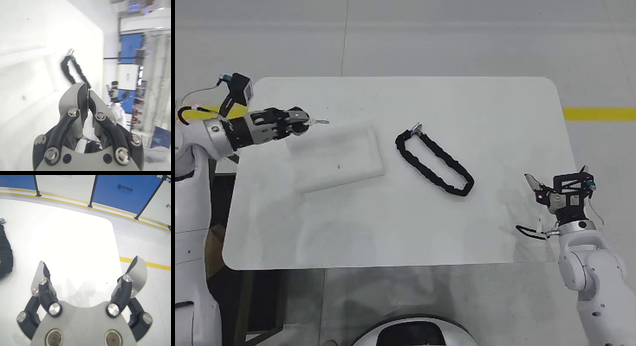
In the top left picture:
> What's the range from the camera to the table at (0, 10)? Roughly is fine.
19 centimetres.
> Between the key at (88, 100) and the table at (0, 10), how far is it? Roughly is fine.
27 centimetres.
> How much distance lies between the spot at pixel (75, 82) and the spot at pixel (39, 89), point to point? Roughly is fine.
19 centimetres.
